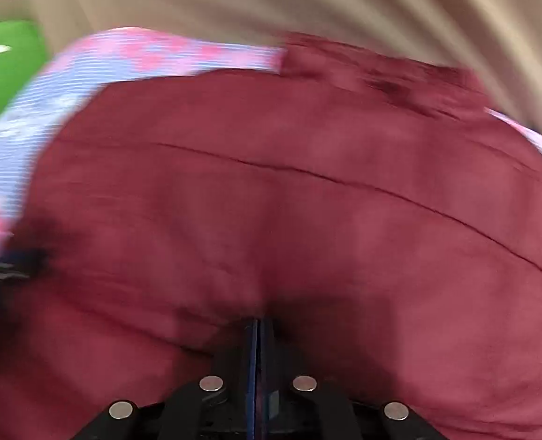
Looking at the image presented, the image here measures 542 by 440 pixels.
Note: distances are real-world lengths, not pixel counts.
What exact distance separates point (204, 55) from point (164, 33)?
3.33 inches

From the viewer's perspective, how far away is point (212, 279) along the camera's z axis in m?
0.141

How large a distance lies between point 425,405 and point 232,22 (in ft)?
1.375

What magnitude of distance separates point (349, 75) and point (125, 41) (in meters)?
0.334

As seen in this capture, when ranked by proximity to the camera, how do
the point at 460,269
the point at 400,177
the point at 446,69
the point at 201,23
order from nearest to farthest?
the point at 460,269 < the point at 400,177 < the point at 446,69 < the point at 201,23

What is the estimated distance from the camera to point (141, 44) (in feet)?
1.102

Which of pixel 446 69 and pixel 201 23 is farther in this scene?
pixel 201 23

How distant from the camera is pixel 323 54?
255 millimetres

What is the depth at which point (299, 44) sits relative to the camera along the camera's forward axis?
0.874 ft

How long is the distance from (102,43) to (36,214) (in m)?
0.326

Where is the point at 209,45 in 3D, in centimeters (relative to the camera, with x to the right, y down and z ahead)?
(-8.2, -24.9, 34.7)

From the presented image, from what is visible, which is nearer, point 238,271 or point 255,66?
point 238,271

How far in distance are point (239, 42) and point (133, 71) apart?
0.483ft

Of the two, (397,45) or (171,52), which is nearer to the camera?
(397,45)

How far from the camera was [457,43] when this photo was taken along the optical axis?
0.740 feet

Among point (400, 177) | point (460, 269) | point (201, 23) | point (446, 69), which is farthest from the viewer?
point (201, 23)

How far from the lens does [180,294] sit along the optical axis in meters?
0.141

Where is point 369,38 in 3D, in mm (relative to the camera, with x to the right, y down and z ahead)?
(113, -214, 272)

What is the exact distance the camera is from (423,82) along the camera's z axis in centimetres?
22.1

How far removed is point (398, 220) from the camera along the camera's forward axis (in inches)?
5.07

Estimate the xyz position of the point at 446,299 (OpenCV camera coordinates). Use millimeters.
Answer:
(81, 34, 111)

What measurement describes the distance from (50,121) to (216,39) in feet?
0.865

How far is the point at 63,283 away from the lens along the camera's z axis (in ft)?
0.480
